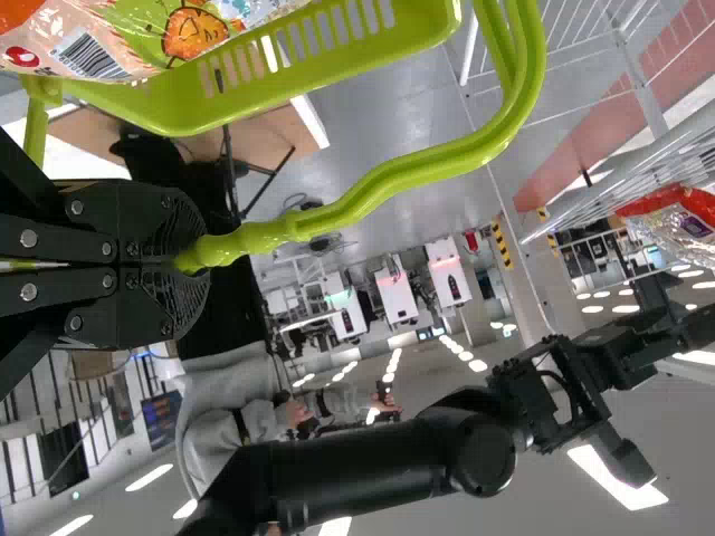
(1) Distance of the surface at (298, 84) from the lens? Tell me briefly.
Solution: Seen from the camera, the surface at (298, 84) lies at a depth of 0.390 metres.
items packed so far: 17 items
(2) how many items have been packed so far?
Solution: 17 items have been packed so far.
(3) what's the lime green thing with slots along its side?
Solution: it's a plastic basket with a handle.
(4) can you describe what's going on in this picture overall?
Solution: a black gripper is holding the handle of a lime green basket with colorful packaging in it, and the view is turned on its side or upside down. behind it is a big indoor space with rows of ceiling lights, white equipment and wire racks. another black robot arm and a person in a grey top are also in view.
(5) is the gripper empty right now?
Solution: no, it's gripping a green handle.
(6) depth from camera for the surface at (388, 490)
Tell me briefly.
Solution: Measured from the camera, the surface at (388, 490) is 0.409 metres away.
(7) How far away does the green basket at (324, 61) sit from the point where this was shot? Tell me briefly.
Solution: The depth of the green basket at (324, 61) is 0.380 metres.
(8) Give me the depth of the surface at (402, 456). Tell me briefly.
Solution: Along the camera's viewing axis, the surface at (402, 456) is 0.417 metres out.
